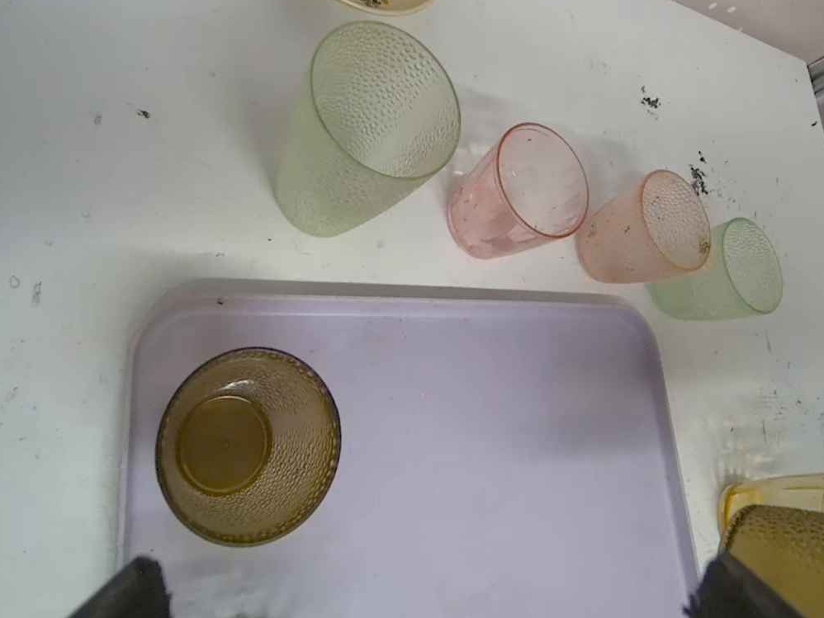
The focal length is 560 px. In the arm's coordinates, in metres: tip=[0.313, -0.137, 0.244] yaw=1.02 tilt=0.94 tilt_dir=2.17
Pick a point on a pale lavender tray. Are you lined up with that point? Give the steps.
Pale lavender tray: pixel (485, 573)
Spot straight below the gripper: (239, 526)
Offset right in the picture ≈ 0.166 m
Offset up in the picture ≈ -0.034 m
Picture right, in the arm's axes = (cos(yaw), sin(yaw)) = (cos(1.02), sin(1.02)) = (0.523, 0.852)
Picture up, in the arm's axes = (-sin(yaw), cos(yaw)) = (-0.852, 0.523)
Move = offset right × picture right + offset up × picture up = 0.166 × (0.523, 0.852) + (-0.034) × (-0.852, 0.523) = (0.116, 0.124) m
New position = tip + move = (0.313, -0.137) + (0.116, 0.124) = (0.429, -0.013) m
Distance to move = √(0.116² + 0.124²) = 0.170 m
Lined up (within 0.02 m)? 0.170 ≥ 0.02, so no
